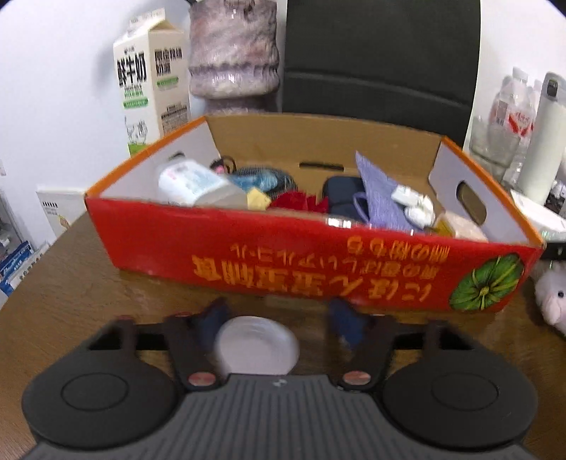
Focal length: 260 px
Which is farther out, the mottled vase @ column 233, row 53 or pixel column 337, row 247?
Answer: The mottled vase @ column 233, row 53
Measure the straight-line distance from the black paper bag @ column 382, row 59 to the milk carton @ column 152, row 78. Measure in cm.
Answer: 28.2 cm
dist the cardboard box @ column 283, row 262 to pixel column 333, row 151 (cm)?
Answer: 23.0 cm
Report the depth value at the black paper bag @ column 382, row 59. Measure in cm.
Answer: 25.7 cm
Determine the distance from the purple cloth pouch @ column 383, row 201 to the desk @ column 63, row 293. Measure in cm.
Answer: 28.2 cm
